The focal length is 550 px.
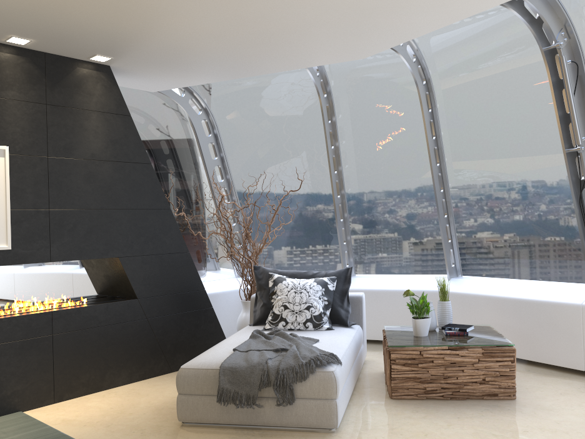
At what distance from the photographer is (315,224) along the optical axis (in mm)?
6966

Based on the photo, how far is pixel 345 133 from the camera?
6.47 meters

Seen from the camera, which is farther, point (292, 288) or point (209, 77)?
point (209, 77)

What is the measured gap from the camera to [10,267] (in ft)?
15.4

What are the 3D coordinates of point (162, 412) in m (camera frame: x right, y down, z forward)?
(-0.99, 1.47, 4.25)

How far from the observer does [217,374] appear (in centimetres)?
387

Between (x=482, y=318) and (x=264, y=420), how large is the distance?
2.81m

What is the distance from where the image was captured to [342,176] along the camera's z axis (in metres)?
6.63

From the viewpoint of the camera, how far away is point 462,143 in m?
5.87

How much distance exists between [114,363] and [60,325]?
0.63 metres

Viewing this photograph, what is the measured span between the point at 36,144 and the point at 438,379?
12.2 ft

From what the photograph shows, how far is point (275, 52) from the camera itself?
4.80m

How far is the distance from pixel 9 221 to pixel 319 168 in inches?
140

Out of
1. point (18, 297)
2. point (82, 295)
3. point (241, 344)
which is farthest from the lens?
point (82, 295)

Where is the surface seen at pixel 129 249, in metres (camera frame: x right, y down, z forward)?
(-1.50, 0.27, 5.12)

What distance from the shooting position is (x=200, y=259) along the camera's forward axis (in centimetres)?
689

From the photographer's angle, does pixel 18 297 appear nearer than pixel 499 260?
Yes

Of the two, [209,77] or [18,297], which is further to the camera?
[209,77]

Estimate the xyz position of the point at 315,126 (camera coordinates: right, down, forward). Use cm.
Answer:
(28, -111, 658)

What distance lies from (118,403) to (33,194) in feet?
5.98

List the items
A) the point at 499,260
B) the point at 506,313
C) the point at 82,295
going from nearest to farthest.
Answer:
the point at 82,295 < the point at 506,313 < the point at 499,260

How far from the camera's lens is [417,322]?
183 inches

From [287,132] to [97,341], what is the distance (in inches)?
129
